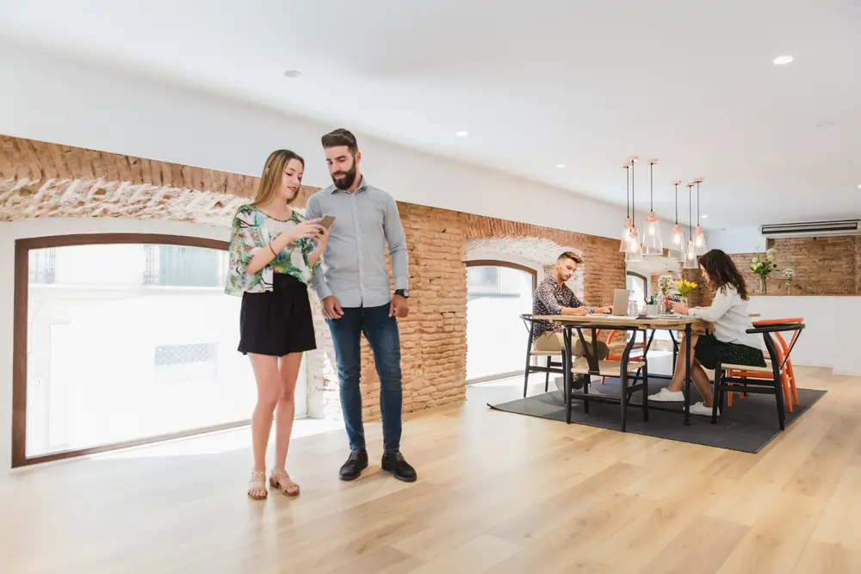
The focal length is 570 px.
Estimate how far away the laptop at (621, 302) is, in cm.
470.3
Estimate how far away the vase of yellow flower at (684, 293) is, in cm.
466.8
